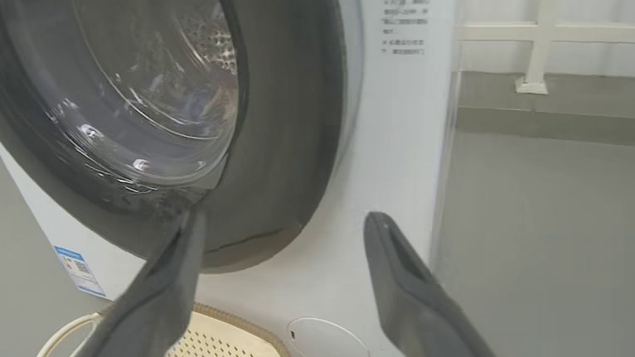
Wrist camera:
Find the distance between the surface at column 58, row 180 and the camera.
472 millimetres.

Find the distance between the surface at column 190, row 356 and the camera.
567 millimetres.

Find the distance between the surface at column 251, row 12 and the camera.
278 millimetres.

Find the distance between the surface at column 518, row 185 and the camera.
945 millimetres.

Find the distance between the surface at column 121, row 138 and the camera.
474 millimetres.

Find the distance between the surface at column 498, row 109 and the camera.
1111 millimetres.

